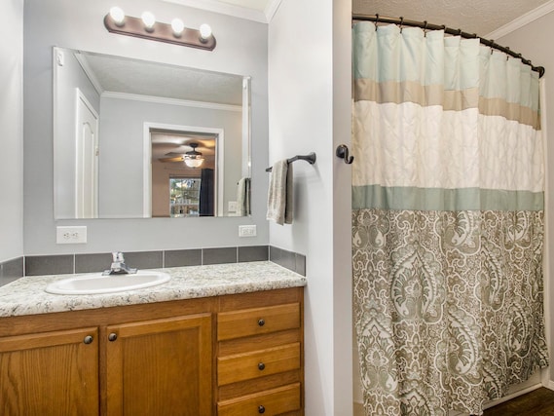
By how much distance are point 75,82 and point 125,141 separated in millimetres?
436

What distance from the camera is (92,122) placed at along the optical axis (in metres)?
1.81

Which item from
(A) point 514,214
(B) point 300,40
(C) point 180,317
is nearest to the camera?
(C) point 180,317

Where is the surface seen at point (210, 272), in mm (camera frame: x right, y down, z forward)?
(-397, 386, 1794)

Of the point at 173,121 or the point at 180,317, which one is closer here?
the point at 180,317

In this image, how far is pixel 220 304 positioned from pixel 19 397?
0.83 meters

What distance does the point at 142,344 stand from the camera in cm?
134

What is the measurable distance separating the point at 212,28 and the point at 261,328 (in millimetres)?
1951

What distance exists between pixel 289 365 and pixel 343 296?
0.53 metres

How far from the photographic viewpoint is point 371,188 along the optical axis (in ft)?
5.11

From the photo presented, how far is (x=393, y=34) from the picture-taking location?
1.57 metres

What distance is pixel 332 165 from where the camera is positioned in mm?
1365

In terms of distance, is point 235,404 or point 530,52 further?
point 530,52

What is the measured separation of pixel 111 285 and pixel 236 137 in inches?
47.3

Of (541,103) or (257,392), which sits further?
(541,103)

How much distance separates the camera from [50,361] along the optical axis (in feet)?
4.00

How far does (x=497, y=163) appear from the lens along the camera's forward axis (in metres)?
1.89

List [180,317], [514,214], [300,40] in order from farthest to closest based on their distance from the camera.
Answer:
[514,214], [300,40], [180,317]

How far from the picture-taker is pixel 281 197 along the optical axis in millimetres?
1654

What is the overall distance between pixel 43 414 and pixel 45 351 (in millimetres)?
251

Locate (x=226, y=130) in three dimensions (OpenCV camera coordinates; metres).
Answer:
(-0.35, -0.54, 2.07)

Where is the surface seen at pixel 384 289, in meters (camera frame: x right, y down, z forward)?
(0.55, 0.42, 1.52)

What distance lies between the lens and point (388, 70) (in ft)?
5.12
